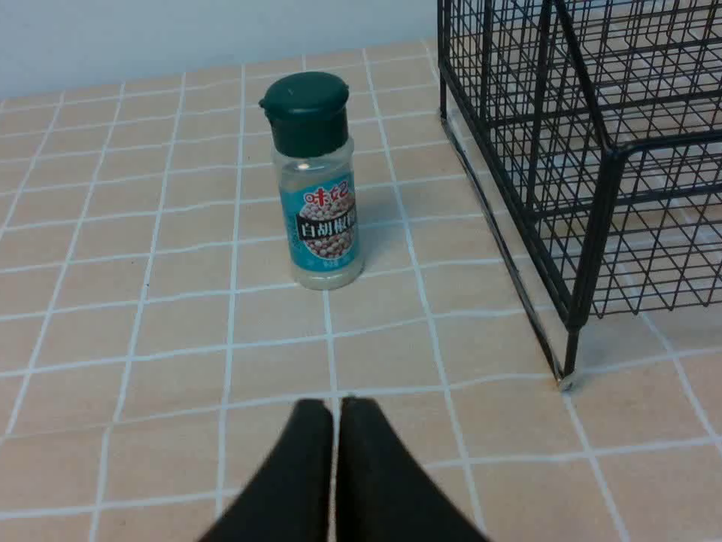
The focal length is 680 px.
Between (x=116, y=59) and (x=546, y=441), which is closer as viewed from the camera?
(x=546, y=441)

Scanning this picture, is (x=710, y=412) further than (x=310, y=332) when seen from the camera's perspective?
No

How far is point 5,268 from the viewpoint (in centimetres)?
37.2

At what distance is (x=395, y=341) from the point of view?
31.3 cm

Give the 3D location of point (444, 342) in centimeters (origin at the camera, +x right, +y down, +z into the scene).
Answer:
(3.8, 3.2, 31.0)

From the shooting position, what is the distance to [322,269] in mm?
332

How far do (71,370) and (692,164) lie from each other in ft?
1.142

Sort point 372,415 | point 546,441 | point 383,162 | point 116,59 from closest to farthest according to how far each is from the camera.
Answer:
point 372,415 < point 546,441 < point 383,162 < point 116,59

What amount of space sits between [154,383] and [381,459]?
0.232 metres

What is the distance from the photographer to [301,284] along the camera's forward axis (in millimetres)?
344

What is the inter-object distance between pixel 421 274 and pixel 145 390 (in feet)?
0.474

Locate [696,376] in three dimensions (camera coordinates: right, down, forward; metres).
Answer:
(0.137, 0.043, 0.288)

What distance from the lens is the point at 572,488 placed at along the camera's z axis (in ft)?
0.832

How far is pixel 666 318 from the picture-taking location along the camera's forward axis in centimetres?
31.3

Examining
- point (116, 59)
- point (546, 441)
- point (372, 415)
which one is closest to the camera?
point (372, 415)

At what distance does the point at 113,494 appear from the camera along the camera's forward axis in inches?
10.23

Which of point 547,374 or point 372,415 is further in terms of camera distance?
point 547,374

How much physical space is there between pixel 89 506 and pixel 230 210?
0.631 ft

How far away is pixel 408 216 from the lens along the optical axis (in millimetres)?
382

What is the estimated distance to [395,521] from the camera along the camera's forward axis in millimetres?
77

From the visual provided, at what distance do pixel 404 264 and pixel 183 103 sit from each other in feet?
0.819

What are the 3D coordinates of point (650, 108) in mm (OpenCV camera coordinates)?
(183, -103, 447)

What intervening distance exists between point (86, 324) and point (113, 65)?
0.286 meters
